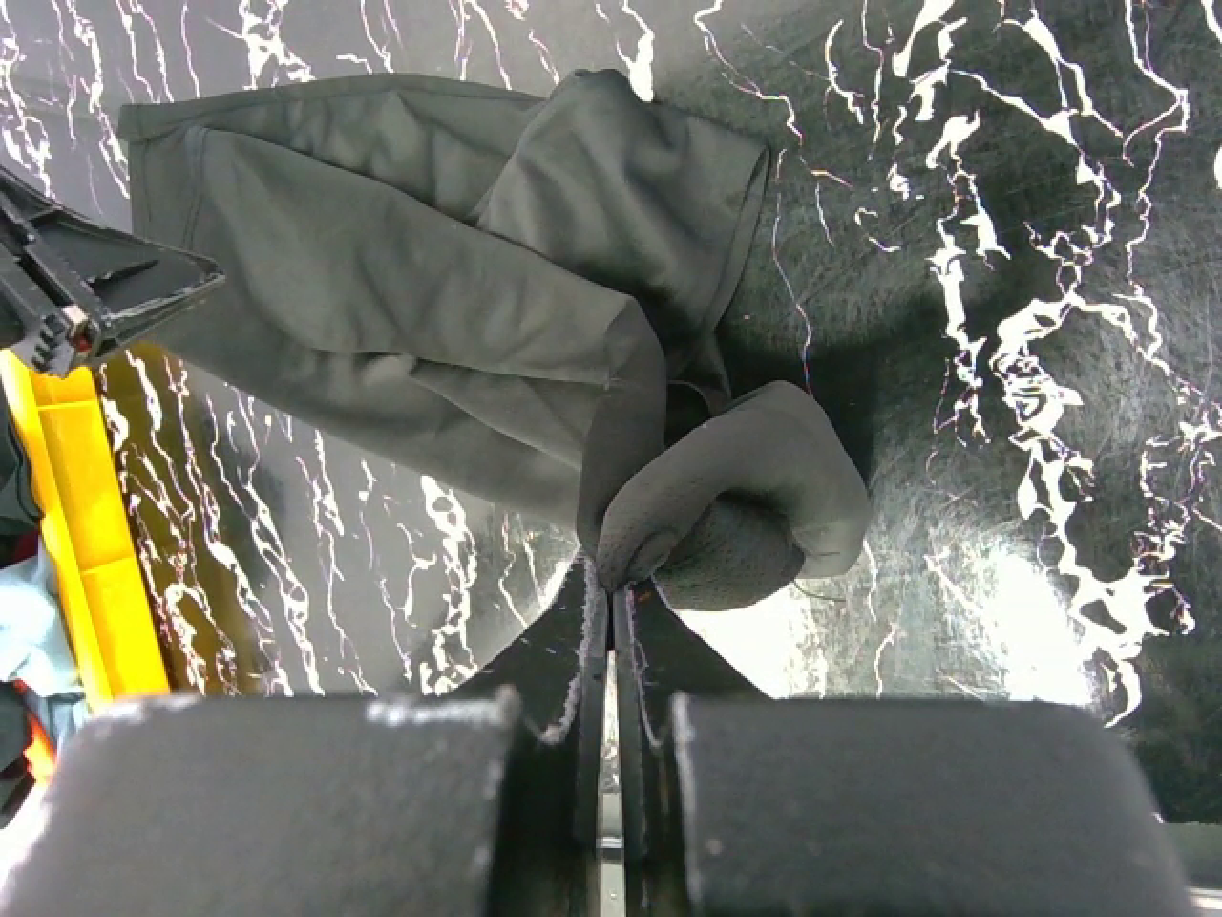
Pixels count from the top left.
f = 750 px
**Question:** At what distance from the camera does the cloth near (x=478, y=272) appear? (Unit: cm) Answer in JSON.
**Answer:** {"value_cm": 37.0}

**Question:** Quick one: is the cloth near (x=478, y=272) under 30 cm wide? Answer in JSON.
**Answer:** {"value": true}

